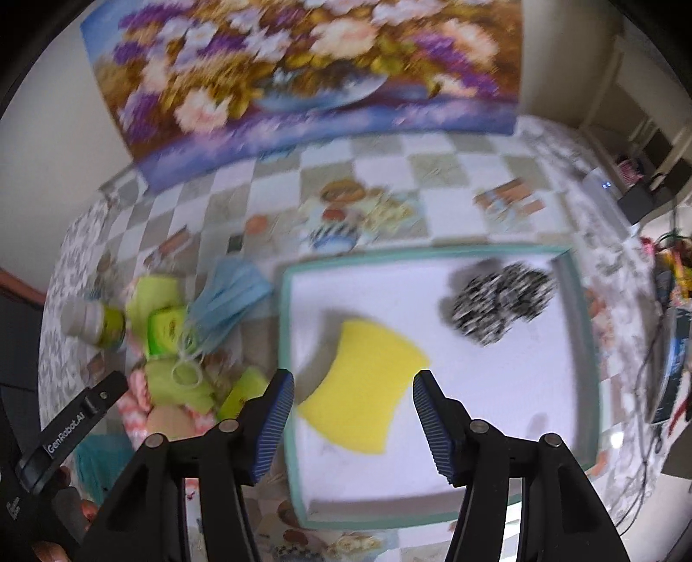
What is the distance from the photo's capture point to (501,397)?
199mm

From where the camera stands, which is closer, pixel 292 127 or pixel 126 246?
pixel 292 127

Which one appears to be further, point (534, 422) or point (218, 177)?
point (218, 177)

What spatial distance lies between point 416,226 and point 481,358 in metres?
0.142

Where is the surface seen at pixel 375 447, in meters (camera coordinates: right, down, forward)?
(0.018, 0.105, 0.174)

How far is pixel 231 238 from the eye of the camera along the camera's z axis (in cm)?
27.7

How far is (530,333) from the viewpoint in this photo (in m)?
0.210

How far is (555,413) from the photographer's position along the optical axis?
0.185 meters

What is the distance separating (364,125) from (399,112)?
0.162 feet

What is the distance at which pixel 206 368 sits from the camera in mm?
238

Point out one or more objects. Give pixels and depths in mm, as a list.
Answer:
- tray (286, 329): 214 mm

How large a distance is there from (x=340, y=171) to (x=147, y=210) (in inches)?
12.86

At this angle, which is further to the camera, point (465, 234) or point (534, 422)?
point (465, 234)

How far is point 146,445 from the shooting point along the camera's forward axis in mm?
57

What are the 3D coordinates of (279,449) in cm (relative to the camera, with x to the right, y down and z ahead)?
(-6.5, 13.3, 21.0)

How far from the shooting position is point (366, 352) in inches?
7.61

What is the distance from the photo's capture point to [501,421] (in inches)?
7.57

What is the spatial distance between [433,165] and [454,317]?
0.619 ft
